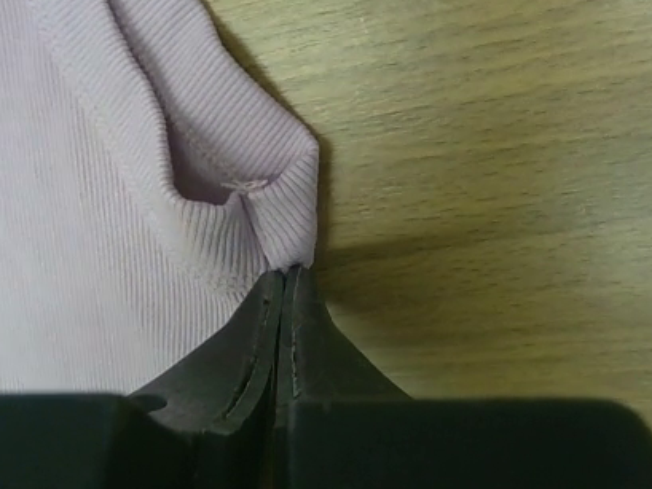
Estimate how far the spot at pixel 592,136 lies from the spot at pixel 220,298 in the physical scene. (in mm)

about 97 millimetres

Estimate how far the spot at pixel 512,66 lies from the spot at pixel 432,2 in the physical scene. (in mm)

about 21 millimetres

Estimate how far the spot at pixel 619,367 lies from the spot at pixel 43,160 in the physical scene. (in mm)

about 152 millimetres

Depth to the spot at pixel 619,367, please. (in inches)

about 5.6 inches

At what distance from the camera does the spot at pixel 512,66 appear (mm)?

about 128 millimetres

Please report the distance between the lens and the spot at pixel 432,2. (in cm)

about 12.8 centimetres

